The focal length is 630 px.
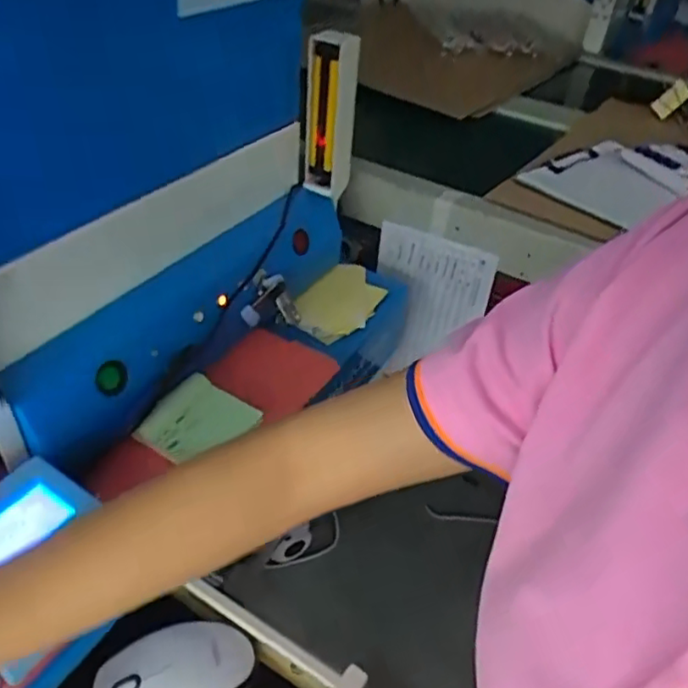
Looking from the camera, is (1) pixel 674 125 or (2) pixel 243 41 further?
(1) pixel 674 125

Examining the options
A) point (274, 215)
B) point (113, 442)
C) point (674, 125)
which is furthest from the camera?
point (674, 125)

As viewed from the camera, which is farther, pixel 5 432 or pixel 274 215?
pixel 274 215

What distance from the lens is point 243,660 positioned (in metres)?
0.436

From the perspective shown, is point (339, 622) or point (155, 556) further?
point (339, 622)

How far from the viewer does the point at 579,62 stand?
1.230 m

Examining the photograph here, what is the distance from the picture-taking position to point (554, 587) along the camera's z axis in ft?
0.739

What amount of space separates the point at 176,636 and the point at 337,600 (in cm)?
38.3

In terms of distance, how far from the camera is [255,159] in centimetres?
61.8

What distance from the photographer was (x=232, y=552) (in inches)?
13.75

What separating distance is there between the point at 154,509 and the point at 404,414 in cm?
13.7

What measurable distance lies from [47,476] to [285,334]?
0.843 feet

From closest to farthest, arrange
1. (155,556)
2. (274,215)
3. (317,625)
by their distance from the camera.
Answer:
(155,556) → (274,215) → (317,625)

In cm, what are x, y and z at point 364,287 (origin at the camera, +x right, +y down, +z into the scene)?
(2.3, -6.2, 69.5)

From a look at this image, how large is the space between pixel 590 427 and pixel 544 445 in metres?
0.028

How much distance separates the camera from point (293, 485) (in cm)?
34.3

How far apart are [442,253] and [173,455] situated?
15.65 inches

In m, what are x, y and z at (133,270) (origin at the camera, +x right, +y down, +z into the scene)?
(-0.196, -0.068, 0.584)

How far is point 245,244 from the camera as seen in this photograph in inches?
23.42

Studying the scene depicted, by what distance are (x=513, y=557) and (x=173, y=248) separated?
44.4 cm

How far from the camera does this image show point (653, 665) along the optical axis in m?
0.181

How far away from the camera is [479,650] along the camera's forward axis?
25.6 centimetres

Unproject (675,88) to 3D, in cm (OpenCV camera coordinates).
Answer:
(48.3, -37.2, 91.3)
